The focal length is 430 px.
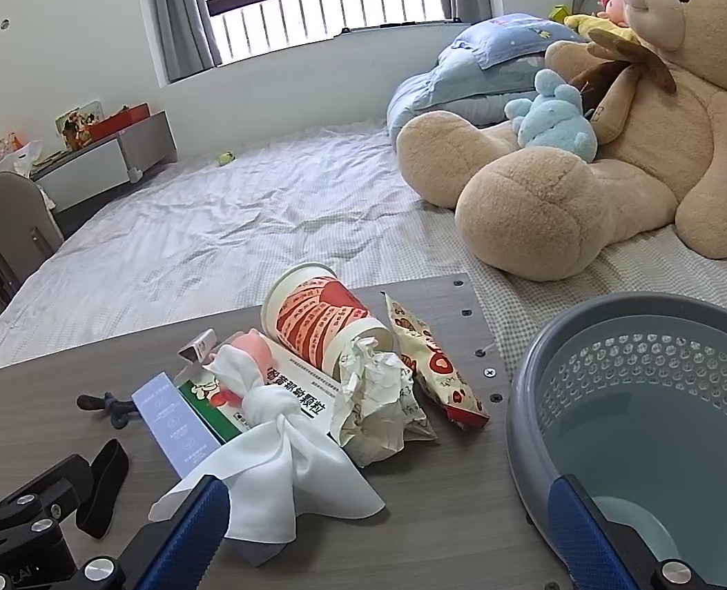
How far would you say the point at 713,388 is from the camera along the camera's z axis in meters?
0.276

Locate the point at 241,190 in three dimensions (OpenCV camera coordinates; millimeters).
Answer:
(-338, -301, 1130)

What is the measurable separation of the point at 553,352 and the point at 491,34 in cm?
105.9

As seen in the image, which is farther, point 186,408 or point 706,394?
point 706,394

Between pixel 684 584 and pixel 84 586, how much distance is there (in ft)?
0.393

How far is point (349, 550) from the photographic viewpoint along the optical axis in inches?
7.69

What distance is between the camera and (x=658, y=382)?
312 millimetres

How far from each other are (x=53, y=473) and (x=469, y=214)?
0.505 metres

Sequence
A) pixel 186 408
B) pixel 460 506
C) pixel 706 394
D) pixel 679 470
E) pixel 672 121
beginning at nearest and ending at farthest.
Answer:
pixel 460 506 < pixel 186 408 < pixel 706 394 < pixel 679 470 < pixel 672 121

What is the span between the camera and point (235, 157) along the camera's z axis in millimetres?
1525

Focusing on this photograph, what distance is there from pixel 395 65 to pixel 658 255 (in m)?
1.399

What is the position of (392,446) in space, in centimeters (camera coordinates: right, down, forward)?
(1.6, 8.3, 22.1)

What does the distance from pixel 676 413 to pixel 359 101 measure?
1.681m

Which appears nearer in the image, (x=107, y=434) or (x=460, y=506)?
(x=460, y=506)

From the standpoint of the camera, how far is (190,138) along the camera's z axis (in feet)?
5.663

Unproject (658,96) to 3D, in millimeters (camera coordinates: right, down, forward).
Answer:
(557, -427, 620)

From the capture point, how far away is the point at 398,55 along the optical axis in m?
1.576

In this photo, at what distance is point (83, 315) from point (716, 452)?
1.001 meters

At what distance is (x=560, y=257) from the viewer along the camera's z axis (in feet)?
1.522

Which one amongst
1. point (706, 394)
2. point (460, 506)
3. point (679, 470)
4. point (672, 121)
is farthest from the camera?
point (672, 121)

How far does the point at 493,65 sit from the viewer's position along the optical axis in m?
0.950

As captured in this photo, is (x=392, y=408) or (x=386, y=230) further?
(x=386, y=230)

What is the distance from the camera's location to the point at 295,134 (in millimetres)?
1656
